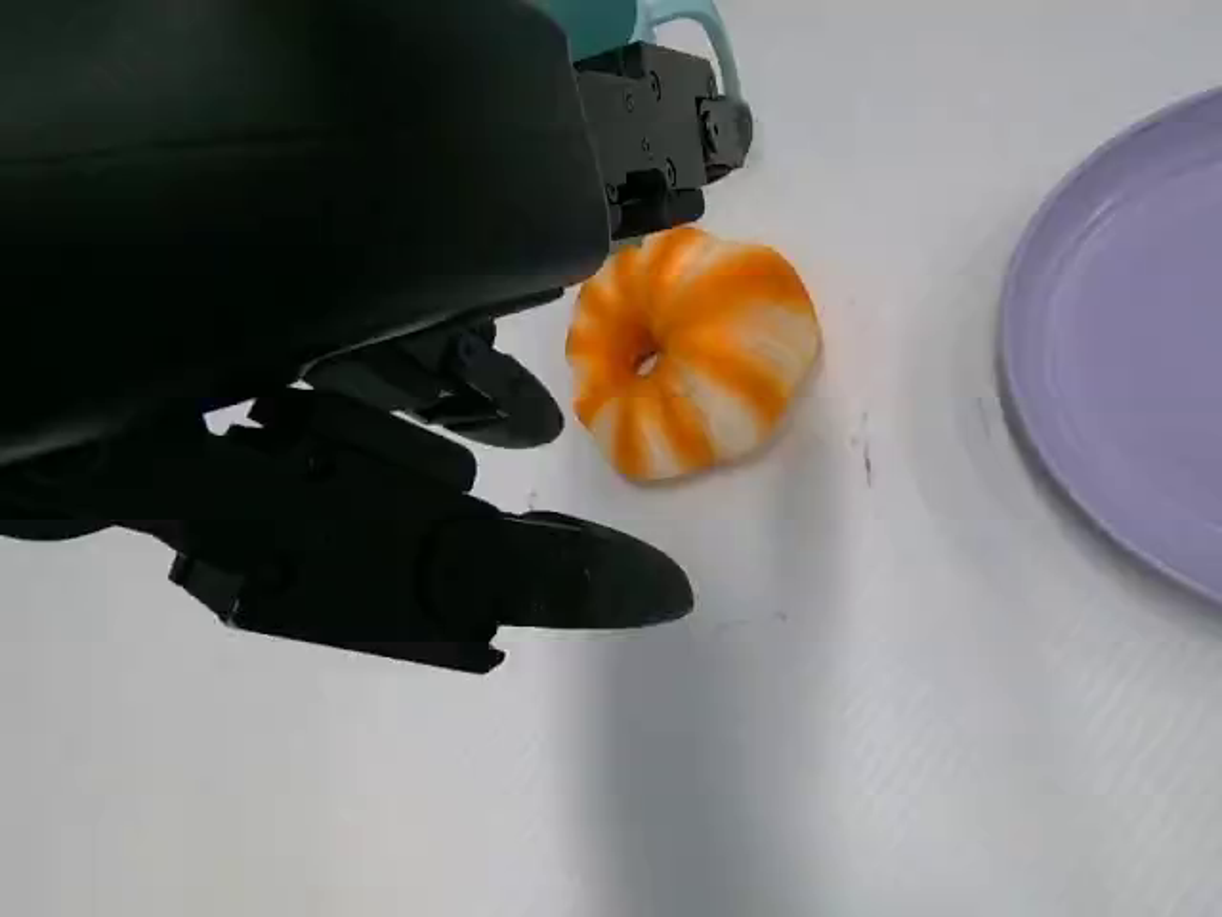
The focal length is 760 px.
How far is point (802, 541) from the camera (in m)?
0.288
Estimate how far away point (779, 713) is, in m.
0.267
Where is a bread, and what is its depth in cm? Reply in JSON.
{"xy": [692, 348], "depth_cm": 28.3}
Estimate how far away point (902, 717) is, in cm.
25.3
